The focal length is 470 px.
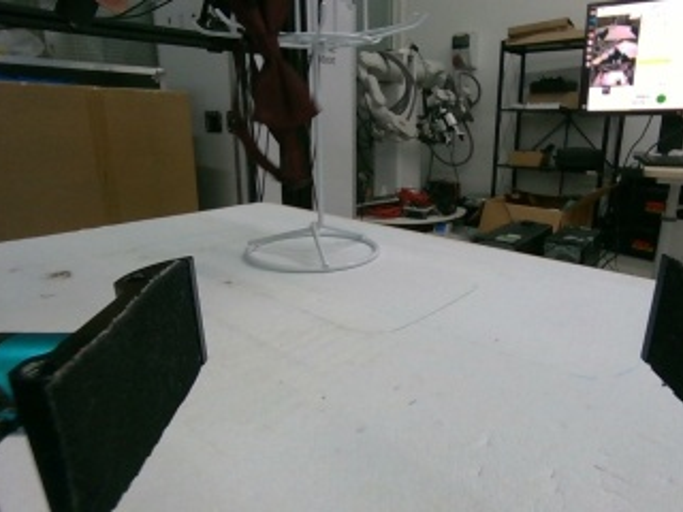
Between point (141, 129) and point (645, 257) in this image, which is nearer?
point (141, 129)

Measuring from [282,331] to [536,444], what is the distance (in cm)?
17.1

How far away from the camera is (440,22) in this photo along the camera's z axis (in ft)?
11.357

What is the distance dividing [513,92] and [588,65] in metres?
1.932

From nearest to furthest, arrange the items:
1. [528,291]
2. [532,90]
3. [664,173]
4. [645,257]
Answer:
[528,291], [664,173], [645,257], [532,90]

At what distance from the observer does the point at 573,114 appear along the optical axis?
308.2 cm

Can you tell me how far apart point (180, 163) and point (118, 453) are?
2192mm

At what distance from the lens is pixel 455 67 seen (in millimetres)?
3464

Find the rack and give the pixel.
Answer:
[314,250]

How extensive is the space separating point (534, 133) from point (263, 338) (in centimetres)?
349.2

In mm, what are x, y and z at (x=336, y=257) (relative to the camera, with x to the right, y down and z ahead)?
(-4, 1, 473)

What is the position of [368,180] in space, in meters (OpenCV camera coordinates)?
(0.208, -0.569, 3.484)

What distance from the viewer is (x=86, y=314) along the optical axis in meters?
0.346

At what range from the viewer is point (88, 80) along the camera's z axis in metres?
2.136

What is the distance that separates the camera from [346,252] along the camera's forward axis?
19.00 inches

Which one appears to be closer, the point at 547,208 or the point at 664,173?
the point at 664,173

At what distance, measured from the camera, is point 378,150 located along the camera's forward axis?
3493 millimetres

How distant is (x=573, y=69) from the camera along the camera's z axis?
3.058 metres
